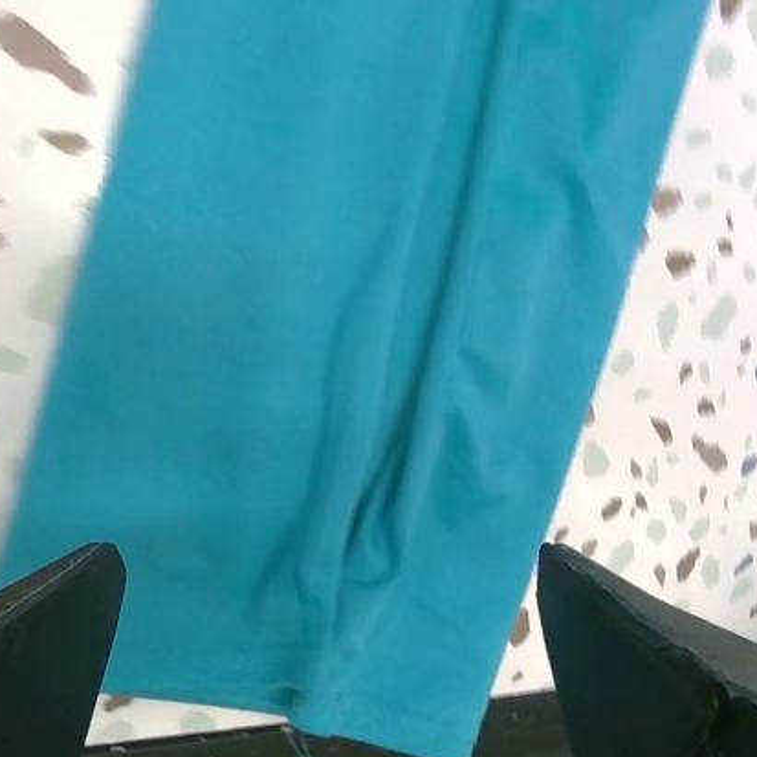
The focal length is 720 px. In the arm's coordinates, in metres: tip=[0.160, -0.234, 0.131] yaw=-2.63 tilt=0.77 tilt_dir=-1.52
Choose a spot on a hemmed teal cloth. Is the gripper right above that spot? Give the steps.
Hemmed teal cloth: pixel (347, 297)
Where the gripper would land: (204, 460)
Gap right in the picture ~ 0.055 m
Gap up in the picture ~ 0.059 m
Picture right, in the arm's axes = (cos(yaw), sin(yaw)) = (cos(-2.63), sin(-2.63)) = (-0.872, -0.490)
Picture up, in the arm's axes = (-sin(yaw), cos(yaw)) = (0.490, -0.872)
Move = gap right * picture right + gap up * picture up = 0.055 * (-0.872, -0.490) + 0.059 * (0.490, -0.872) = (-0.019, -0.078) m
Goal = tip + move = (0.160, -0.234) + (-0.019, -0.078) = (0.141, -0.312) m
Distance to move = sqrt((-0.019)**2 + (-0.078)**2) = 0.080 m
Lined up (within 0.02 m)? 0.080 >= 0.02, so no
